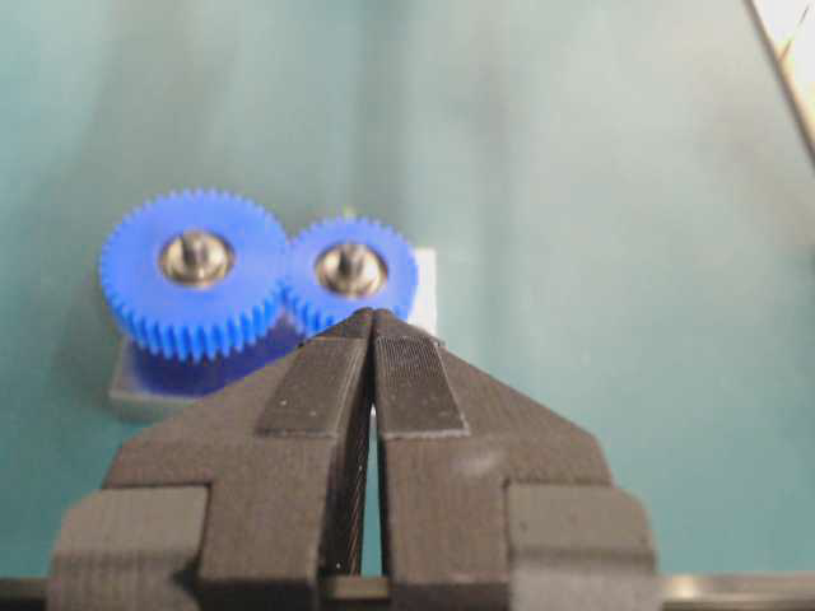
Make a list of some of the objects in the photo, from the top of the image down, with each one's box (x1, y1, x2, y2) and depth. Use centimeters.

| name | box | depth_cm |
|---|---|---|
| blue plastic gear | [99, 190, 288, 362] | 33.2 |
| blue plastic gear | [283, 218, 418, 336] | 34.1 |
| metal base plate | [108, 248, 437, 423] | 36.2 |

